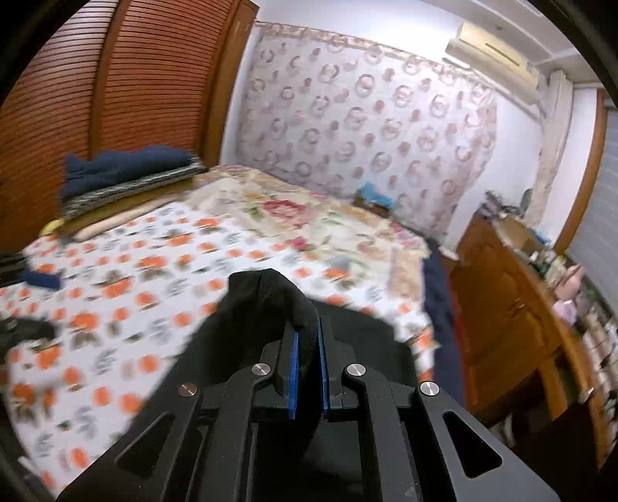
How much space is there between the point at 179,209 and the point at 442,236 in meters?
1.954

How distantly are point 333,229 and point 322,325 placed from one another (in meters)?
1.005

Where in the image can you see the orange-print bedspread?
[116, 294]

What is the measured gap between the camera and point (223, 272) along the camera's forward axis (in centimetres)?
32.6

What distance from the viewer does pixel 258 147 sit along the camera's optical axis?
6.396 feet

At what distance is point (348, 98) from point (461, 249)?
1.534m

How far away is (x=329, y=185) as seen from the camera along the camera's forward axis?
6.453 feet

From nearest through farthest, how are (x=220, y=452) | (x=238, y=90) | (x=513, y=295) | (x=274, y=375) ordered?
(x=220, y=452) → (x=274, y=375) → (x=513, y=295) → (x=238, y=90)

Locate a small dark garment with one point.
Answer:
(270, 297)

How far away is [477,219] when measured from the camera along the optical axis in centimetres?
158.3

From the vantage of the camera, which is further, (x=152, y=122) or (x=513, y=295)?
(x=513, y=295)

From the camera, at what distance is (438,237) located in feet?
5.983

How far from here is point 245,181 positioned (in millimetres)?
1262

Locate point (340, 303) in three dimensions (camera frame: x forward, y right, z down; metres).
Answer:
(0.330, 0.041, 0.057)

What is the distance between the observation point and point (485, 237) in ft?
4.632

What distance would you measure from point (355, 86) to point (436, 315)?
5.592 ft

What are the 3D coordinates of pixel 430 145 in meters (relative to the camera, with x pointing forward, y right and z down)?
(1.521, 0.917, -0.900)

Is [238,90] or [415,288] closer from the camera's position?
[415,288]

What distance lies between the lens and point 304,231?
101.5cm
